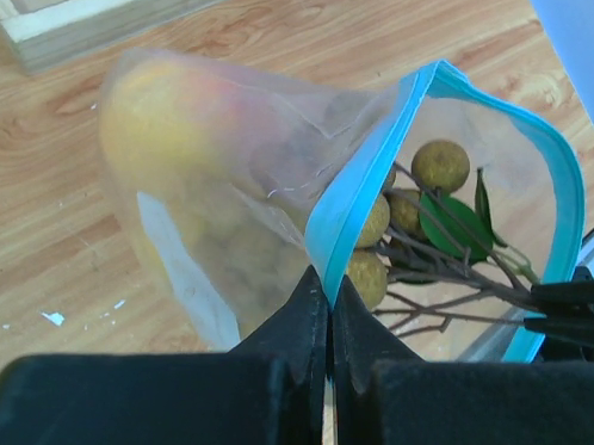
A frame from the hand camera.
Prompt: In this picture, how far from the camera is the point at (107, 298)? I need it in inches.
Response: 13.7 inches

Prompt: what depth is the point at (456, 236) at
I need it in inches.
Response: 8.0 inches

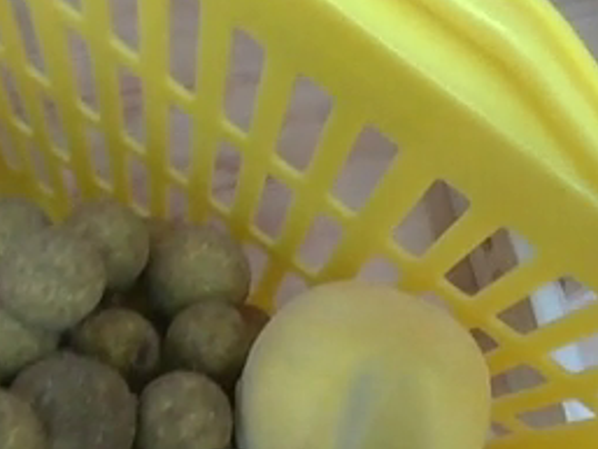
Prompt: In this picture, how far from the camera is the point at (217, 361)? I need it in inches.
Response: 8.7 inches

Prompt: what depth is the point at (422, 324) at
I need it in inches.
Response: 8.1 inches

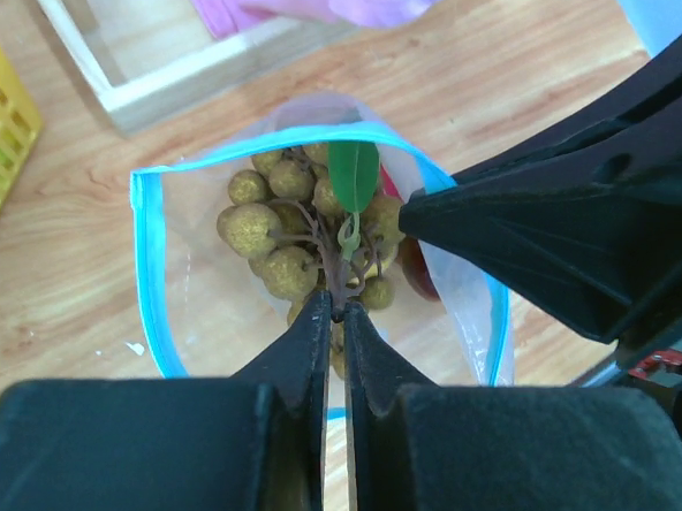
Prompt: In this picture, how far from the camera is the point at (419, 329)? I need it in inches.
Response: 16.1 inches

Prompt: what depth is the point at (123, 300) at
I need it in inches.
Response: 14.2 inches

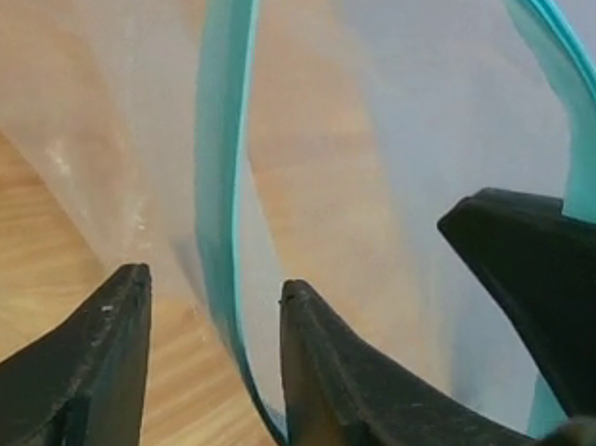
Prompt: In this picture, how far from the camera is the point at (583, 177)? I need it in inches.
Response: 6.6 inches

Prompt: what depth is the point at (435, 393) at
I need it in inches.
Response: 3.6 inches

